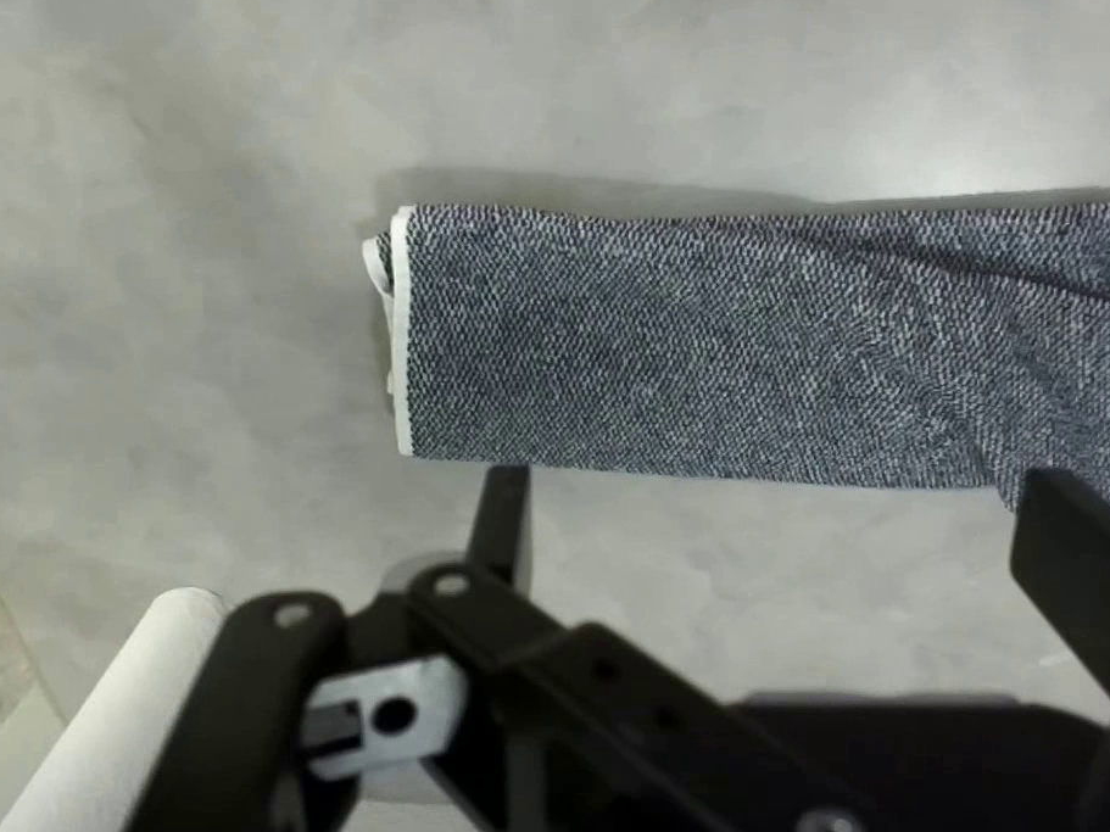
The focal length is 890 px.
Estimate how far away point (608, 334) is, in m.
0.42
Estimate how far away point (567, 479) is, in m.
0.50
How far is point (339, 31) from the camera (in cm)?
38.3
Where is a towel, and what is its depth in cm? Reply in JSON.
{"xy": [885, 349], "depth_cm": 38.6}
